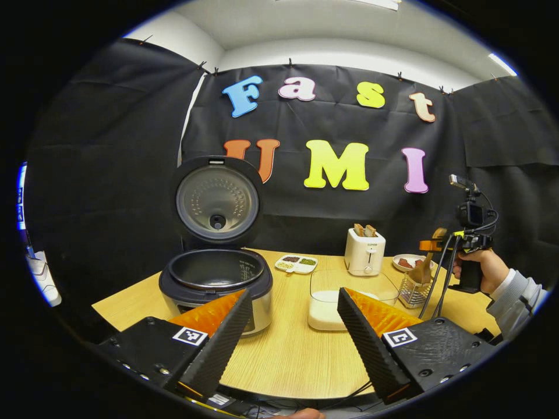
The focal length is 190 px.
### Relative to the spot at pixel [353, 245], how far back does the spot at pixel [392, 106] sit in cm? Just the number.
20.6

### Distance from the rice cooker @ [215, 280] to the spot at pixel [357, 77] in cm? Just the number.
136.7

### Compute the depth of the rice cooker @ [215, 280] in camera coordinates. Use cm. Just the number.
40.7

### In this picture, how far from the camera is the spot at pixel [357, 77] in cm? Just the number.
80.6

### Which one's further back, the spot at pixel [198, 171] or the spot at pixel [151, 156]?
spot at pixel [151, 156]

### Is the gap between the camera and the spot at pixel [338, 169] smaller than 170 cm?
Yes.

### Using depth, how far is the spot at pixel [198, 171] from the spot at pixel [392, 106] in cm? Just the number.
109.9

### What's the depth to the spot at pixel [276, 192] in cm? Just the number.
91.4

